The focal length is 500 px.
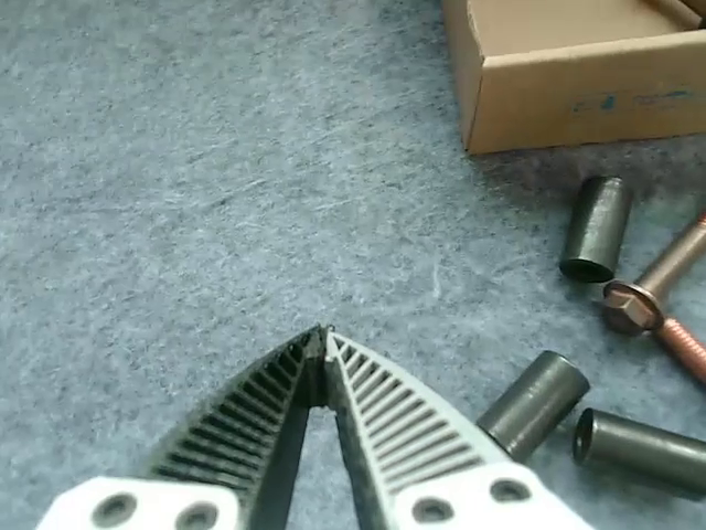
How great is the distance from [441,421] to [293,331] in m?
0.101

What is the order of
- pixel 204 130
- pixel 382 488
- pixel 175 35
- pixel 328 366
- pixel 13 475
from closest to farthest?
pixel 382 488 → pixel 328 366 → pixel 13 475 → pixel 204 130 → pixel 175 35

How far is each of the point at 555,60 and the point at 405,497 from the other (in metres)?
0.137

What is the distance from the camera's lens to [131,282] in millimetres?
202

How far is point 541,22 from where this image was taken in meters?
0.219

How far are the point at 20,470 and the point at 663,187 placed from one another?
25.9cm

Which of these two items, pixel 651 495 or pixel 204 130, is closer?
pixel 651 495

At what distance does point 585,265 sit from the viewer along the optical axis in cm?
17.3

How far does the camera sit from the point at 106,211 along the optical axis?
21.7cm

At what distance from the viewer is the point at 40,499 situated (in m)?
0.176

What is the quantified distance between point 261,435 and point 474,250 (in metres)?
0.121

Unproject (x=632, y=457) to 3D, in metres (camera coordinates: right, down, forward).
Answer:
(0.080, 0.055, 0.144)

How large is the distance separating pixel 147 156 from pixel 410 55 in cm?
12.7

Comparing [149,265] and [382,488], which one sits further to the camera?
[149,265]

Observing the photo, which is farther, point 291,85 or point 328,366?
point 291,85

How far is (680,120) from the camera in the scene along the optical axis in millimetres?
184

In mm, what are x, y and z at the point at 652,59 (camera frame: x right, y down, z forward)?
(93, -64, 154)

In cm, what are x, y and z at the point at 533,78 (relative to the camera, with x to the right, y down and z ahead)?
(5.8, -6.0, 16.0)

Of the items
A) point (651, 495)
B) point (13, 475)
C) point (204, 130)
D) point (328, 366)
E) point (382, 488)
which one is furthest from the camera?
point (204, 130)

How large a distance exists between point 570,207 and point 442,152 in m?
0.054

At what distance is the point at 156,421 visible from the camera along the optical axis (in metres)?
0.181

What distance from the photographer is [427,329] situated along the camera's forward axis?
0.589 feet

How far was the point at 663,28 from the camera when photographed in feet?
0.690
